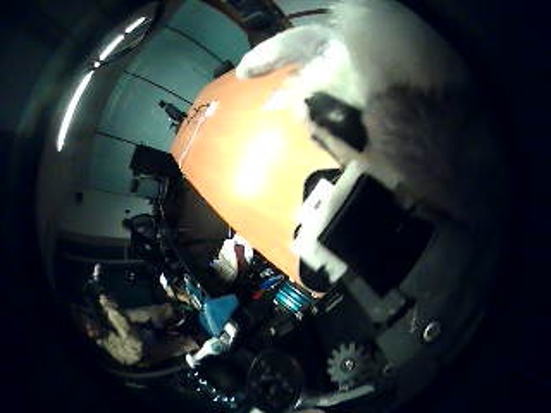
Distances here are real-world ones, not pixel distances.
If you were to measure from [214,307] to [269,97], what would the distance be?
44.15 inches

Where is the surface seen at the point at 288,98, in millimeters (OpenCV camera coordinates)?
(73, -528, 542)

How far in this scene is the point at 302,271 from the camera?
301mm

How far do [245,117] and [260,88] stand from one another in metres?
0.251

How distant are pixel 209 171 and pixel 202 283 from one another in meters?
0.682

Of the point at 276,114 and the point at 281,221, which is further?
the point at 276,114

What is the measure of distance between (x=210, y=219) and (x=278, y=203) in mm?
1988

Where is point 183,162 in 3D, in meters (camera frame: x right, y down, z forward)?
(-0.912, -0.409, 1.107)

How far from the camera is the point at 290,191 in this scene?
481 mm

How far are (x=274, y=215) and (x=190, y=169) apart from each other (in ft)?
3.055

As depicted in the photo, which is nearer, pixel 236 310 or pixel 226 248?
pixel 236 310

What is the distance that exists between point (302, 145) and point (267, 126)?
233 mm

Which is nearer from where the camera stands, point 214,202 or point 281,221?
point 281,221

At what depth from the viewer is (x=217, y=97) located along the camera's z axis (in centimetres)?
99.5

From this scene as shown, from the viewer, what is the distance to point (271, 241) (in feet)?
1.625

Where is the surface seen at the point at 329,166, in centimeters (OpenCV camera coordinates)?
(19.1, -12.7, 41.4)

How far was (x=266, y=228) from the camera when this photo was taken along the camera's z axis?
515 millimetres

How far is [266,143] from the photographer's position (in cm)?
57.3

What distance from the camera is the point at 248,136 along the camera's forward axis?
2.103 ft

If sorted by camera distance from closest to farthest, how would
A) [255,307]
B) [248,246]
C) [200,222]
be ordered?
[255,307], [248,246], [200,222]

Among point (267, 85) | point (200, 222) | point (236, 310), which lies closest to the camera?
point (236, 310)

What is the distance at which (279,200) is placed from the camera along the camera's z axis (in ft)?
1.636

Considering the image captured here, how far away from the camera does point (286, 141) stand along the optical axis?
0.516 metres
